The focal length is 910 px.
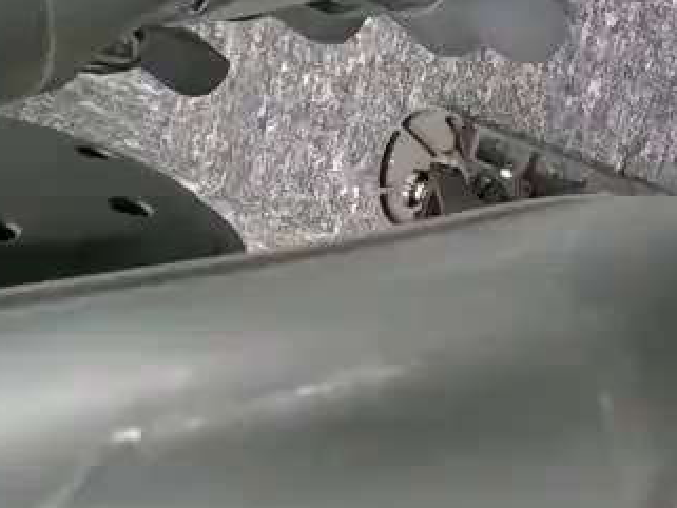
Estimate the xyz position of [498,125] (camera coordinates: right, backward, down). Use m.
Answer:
(0.121, -0.687, -0.098)

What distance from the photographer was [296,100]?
775 mm

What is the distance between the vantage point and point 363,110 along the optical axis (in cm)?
74.6

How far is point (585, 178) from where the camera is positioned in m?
0.65

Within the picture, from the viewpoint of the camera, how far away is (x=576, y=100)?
2.156 feet

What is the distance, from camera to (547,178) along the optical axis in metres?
0.66

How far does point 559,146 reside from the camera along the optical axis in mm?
667

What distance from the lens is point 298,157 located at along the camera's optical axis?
0.79 metres

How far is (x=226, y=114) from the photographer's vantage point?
0.81 m

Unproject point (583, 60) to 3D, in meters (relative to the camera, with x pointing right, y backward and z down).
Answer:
(0.175, -0.650, -0.139)

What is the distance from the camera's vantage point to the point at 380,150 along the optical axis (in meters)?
0.74

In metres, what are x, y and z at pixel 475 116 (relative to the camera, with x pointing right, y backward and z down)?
(0.105, -0.696, -0.105)
